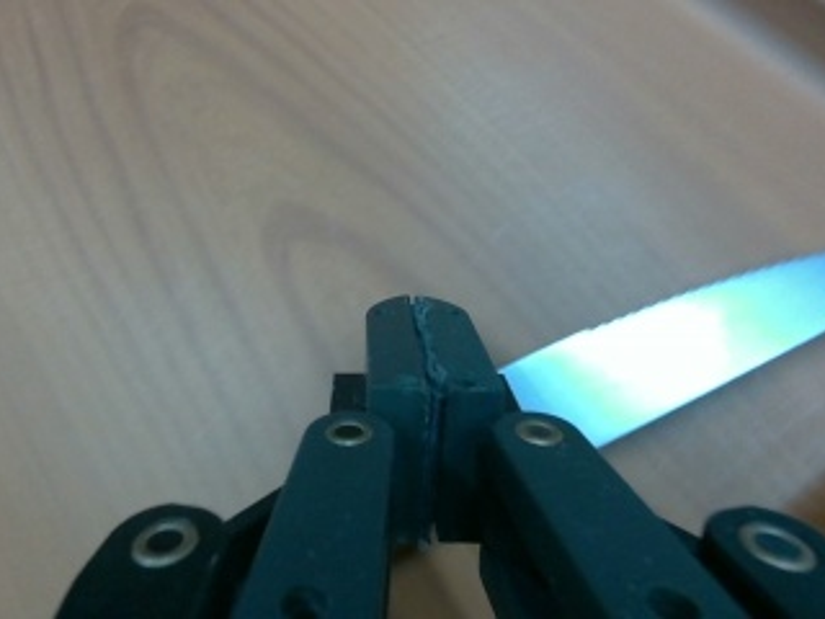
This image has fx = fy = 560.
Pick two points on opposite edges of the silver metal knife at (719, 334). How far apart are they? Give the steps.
Real size ≈ 1.8 cm
Endpoints: (700, 289), (737, 374)
Size in pixels = sqrt((737 - 700)^2 + (374 - 289)^2) = 93 px
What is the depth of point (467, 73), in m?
0.141
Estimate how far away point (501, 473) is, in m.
0.066
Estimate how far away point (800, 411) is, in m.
0.101
